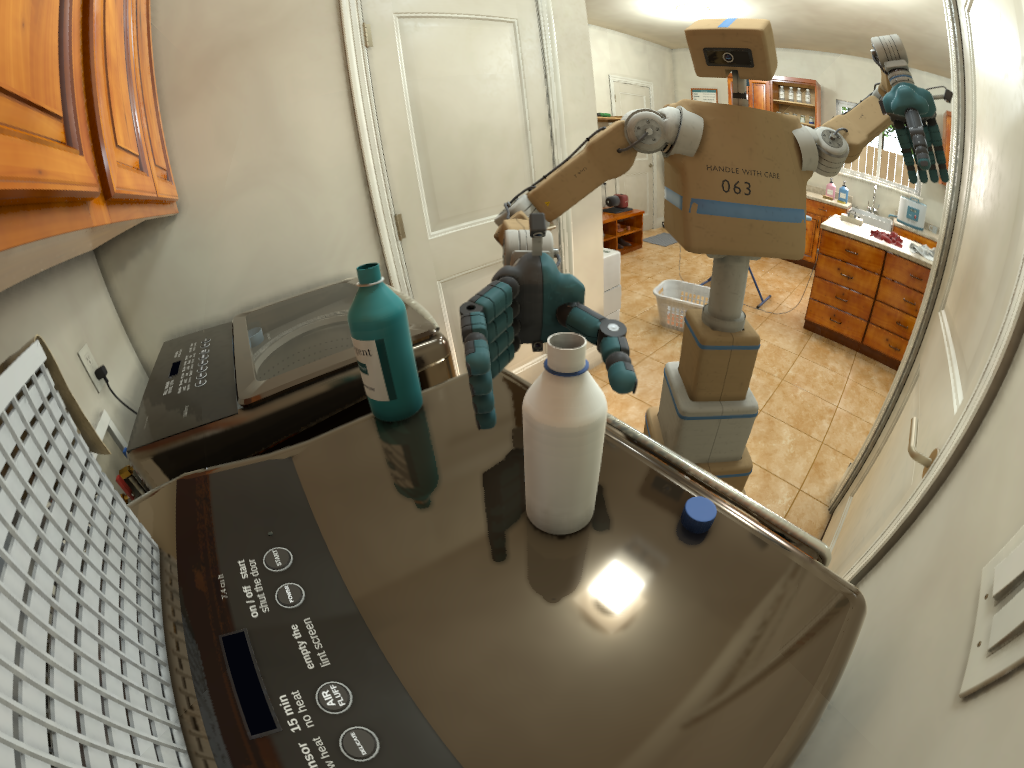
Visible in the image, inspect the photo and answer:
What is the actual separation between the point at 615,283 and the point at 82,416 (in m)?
2.64

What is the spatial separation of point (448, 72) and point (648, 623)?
1678 mm

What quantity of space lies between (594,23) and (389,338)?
16.025ft

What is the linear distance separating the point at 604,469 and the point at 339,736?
1.277ft

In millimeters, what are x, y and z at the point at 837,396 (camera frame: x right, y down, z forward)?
(2071, 80, 1916)

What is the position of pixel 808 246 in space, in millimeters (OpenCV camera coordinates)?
(3521, -1633, 3568)

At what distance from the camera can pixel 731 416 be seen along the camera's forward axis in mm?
1007

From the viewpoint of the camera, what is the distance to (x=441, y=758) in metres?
0.19

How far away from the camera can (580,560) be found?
1.146 ft

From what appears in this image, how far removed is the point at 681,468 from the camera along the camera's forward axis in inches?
19.41

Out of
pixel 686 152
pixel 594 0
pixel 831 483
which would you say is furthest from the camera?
pixel 594 0

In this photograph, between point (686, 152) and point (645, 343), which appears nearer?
point (686, 152)

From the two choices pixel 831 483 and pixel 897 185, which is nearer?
pixel 831 483

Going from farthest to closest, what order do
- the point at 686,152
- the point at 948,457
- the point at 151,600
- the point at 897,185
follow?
the point at 897,185 > the point at 686,152 > the point at 948,457 > the point at 151,600

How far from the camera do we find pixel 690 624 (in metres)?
0.28

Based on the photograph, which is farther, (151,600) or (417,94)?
(417,94)

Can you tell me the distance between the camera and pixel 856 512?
86.7 centimetres

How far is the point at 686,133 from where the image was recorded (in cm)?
65.0

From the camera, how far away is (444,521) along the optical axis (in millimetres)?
397

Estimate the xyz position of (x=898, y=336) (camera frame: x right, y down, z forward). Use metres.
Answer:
(2.798, -0.344, 1.867)

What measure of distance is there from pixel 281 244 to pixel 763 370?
8.831 ft

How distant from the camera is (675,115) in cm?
64.7

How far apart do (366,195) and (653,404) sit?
1.75 m
